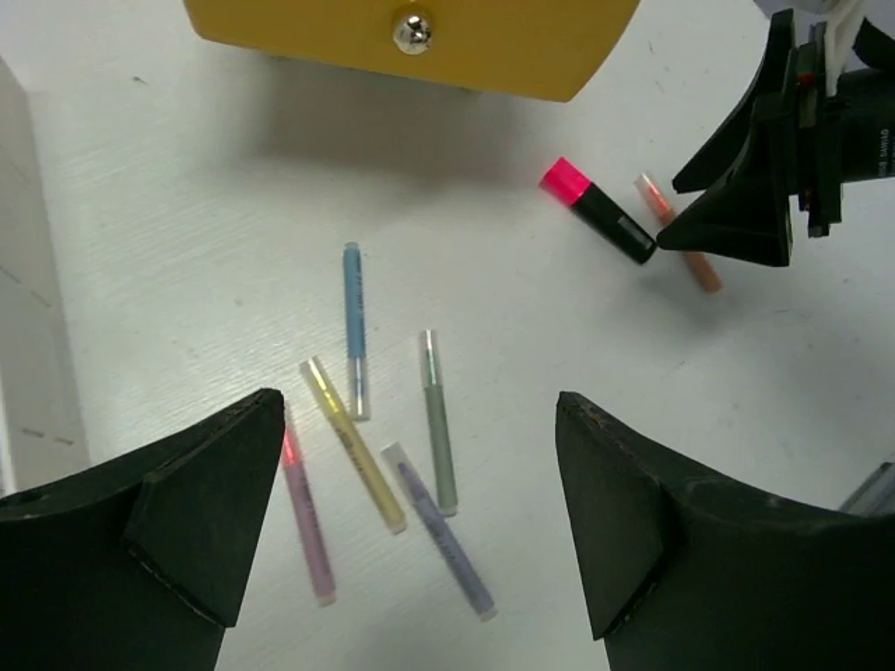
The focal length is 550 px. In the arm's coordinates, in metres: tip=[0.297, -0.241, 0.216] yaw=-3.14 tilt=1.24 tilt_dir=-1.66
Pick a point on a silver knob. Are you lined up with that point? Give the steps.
Silver knob: at (411, 35)
Spot straight below the gripper: (345, 476)
Offset right in the picture ≈ 0.006 m
Offset up in the picture ≈ 0.199 m
Picture right, in the arm's axes = (cos(yaw), sin(yaw)) = (cos(-3.14), sin(-3.14)) = (-1.000, -0.002)
Picture up, in the arm's axes = (-sin(yaw), cos(yaw)) = (0.002, -1.000)
Move = offset right × picture right + offset up × picture up = 0.006 × (-1.000, -0.002) + 0.199 × (0.002, -1.000) = (-0.006, -0.199) m
Goal = tip + move = (0.297, -0.241) + (-0.006, -0.199) = (0.291, -0.440) m
Distance to move = √((-0.006)² + (-0.199)²) = 0.199 m
Lined up (within 0.02 m)? 0.199 ≥ 0.02, so no
